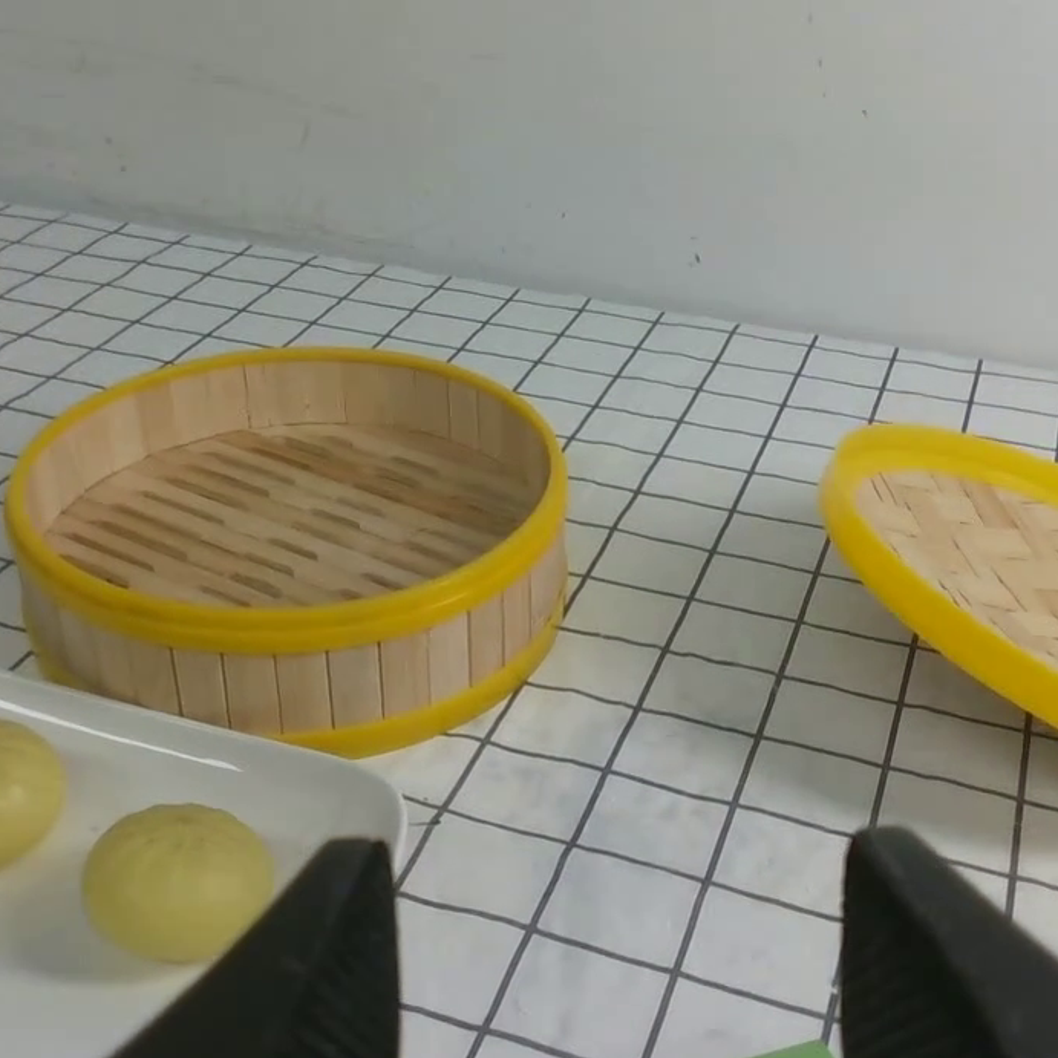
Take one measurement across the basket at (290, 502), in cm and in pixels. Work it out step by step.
Actual size ≈ 20.6 cm
Edges: (11, 543), (564, 558)
Size in the image = sqrt((564 - 11)^2 + (558 - 543)^2) = 553 px
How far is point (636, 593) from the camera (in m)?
0.61
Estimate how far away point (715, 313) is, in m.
0.86
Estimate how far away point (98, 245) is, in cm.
95.1
